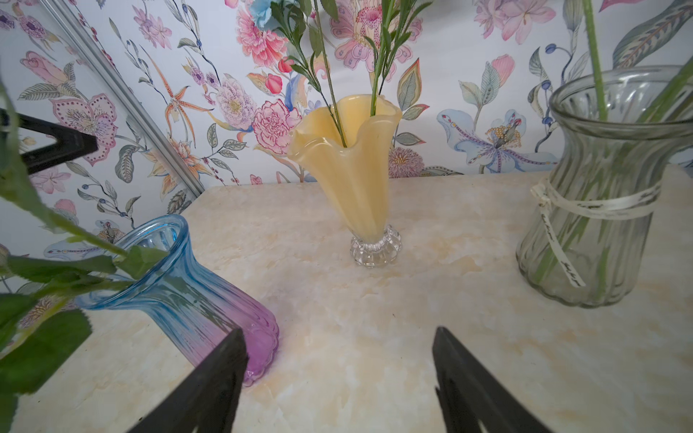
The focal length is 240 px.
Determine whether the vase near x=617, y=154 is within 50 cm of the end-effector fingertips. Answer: yes
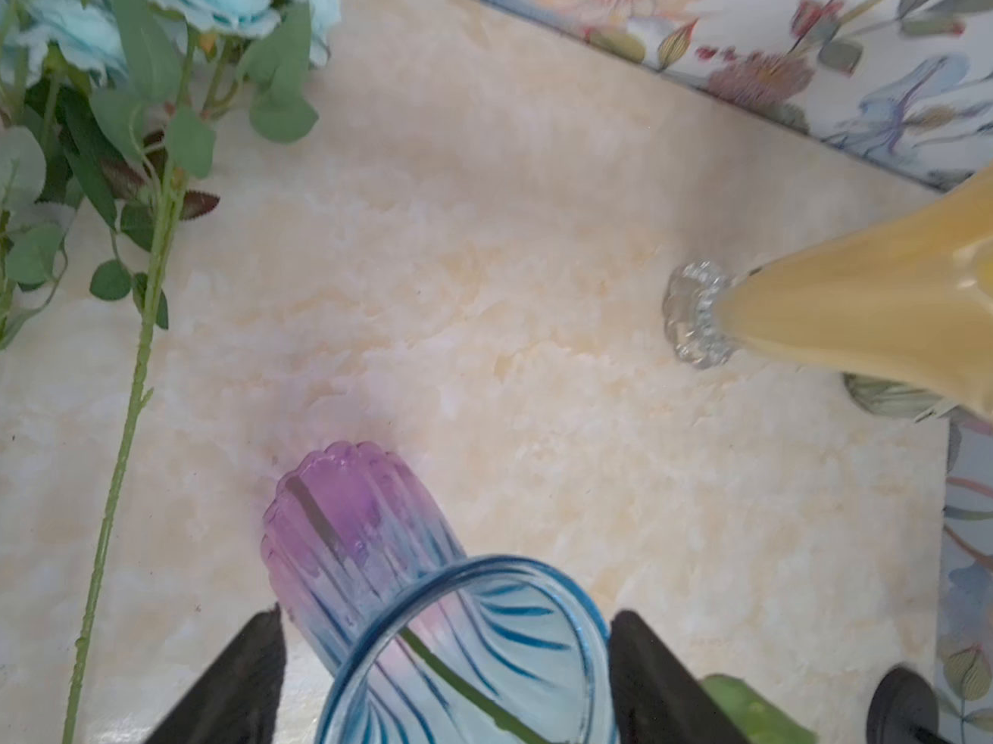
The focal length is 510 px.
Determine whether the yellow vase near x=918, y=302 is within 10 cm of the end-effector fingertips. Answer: no
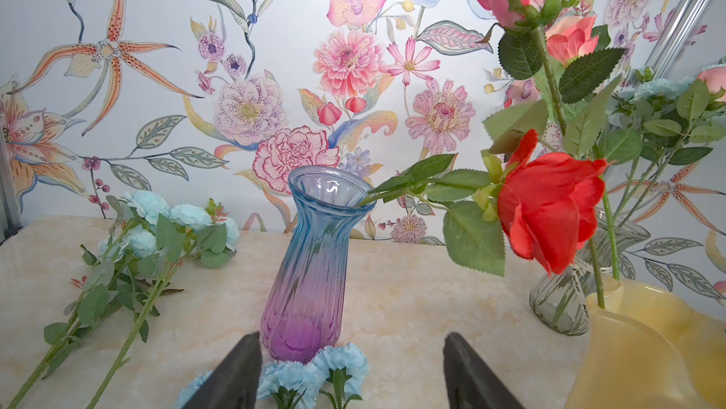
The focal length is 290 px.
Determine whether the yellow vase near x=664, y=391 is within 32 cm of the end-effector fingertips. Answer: yes
